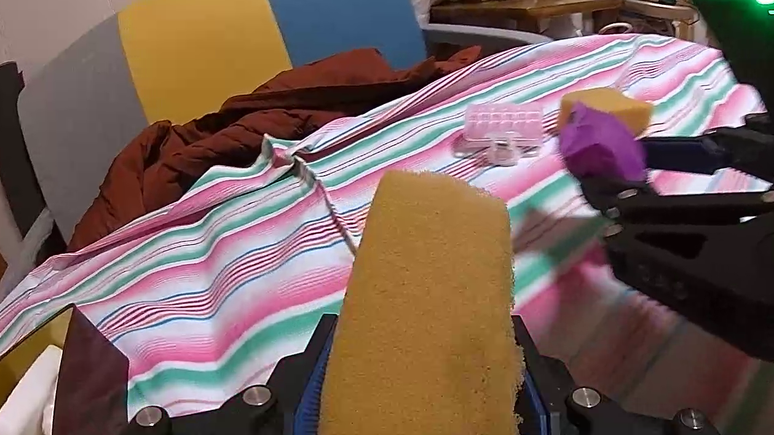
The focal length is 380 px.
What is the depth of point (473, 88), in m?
0.431
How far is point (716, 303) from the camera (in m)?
0.071
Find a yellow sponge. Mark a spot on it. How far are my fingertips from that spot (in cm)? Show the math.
Where the fingertips would meet: at (417, 321), depth ≈ 13.1 cm
Yellow sponge: at (431, 322), depth ≈ 9.0 cm
Forward = object depth − fingertip depth = 9.0 − 13.1 = -4.1 cm
Right of the fingertips ≈ 0.4 cm
Down from the fingertips ≈ -1.1 cm
Distance = √(forward² + right² + down²) = √((-4.1)² + 0.4² + (-1.1)²) = 4.3 cm
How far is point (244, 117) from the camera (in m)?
0.476
